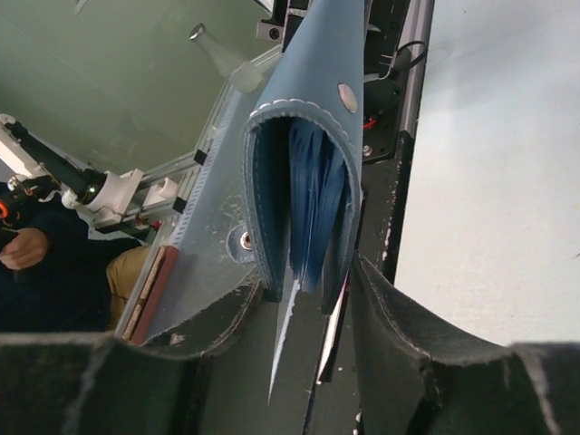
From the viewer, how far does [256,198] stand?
8.3 cm

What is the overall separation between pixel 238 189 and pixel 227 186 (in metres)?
0.047

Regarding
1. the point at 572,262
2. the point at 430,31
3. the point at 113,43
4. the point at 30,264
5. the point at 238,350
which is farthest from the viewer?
the point at 113,43

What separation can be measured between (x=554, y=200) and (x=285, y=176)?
0.336 m

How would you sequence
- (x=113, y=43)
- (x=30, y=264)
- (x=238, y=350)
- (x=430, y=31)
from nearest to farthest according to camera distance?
(x=238, y=350) → (x=430, y=31) → (x=30, y=264) → (x=113, y=43)

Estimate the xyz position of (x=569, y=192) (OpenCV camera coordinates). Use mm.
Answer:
(245, -22, 322)

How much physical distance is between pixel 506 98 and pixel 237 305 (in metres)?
0.436

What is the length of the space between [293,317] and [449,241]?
0.665 feet

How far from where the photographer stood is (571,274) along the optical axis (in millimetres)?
293

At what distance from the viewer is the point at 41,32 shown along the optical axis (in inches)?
60.94

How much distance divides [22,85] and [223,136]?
4.632 feet

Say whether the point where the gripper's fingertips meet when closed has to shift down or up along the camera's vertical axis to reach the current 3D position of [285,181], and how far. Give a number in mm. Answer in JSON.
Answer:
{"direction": "up", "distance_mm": 25}

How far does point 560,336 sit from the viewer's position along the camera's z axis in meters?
0.276

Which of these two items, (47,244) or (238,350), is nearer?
(238,350)

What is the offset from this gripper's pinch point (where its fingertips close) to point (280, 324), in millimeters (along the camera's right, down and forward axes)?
(-20, 114, 330)

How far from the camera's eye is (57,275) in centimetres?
98.1

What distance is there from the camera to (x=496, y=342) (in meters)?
0.308

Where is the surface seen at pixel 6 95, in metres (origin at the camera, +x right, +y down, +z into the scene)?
(-1.277, -0.551, 1.849)

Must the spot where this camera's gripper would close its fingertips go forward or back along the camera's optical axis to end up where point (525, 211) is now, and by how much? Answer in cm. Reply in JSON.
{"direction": "forward", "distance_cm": 19.3}

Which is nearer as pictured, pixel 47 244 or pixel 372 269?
pixel 372 269

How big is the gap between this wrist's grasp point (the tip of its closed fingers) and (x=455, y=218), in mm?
289

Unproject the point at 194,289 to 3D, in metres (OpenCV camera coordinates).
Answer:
(-0.155, 0.118, 0.653)

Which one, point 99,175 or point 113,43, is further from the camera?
point 113,43

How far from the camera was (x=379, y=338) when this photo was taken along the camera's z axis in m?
0.079

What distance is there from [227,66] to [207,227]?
15.49 inches

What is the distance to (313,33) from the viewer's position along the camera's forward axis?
9.4 centimetres

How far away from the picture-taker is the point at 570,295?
0.939 ft
